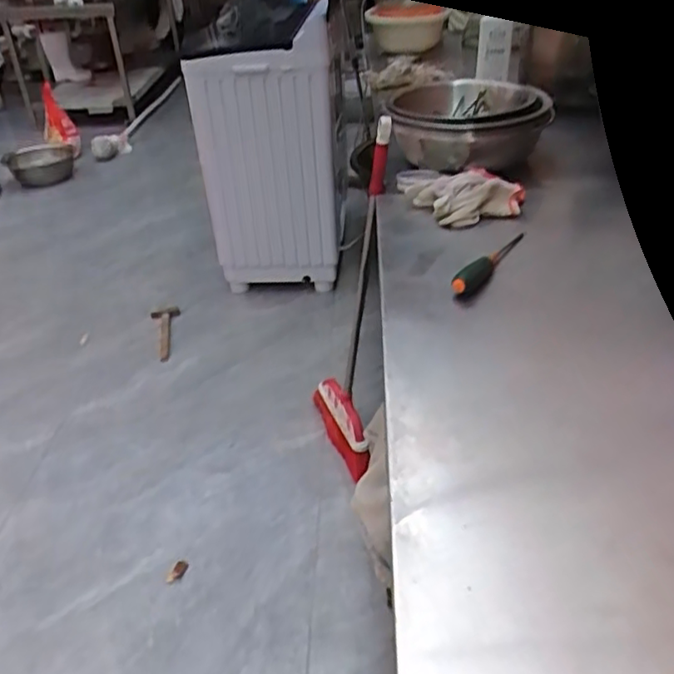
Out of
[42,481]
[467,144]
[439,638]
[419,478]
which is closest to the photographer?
[439,638]

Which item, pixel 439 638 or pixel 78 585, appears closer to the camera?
pixel 439 638

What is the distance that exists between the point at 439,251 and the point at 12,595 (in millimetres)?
1484

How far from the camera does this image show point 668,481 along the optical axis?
630 mm

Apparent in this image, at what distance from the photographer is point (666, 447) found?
670mm

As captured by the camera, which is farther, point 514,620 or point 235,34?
point 235,34

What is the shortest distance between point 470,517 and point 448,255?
525mm

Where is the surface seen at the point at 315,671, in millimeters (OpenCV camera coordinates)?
(-44, 692, 1338)

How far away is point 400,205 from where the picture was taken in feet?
4.041

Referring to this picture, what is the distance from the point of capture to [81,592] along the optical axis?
1.550 m

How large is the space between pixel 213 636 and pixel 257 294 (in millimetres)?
1558

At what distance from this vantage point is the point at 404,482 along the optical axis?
637 millimetres

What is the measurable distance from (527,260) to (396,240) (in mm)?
226

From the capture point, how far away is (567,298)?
3.007 ft

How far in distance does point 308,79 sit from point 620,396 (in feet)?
5.541

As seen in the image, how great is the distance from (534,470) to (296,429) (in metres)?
1.431

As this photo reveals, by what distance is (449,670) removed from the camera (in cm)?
48.5

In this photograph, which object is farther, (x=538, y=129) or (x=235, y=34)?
(x=235, y=34)

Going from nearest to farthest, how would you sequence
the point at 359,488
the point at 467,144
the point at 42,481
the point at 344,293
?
the point at 359,488
the point at 467,144
the point at 42,481
the point at 344,293

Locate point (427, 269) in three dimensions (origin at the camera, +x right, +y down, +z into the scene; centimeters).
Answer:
(14.1, -10.6, 100.8)

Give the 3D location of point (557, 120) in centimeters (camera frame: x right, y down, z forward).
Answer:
(46.7, -45.8, 136.4)

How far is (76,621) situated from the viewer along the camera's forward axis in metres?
1.508

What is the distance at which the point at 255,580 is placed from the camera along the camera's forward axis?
1523 mm
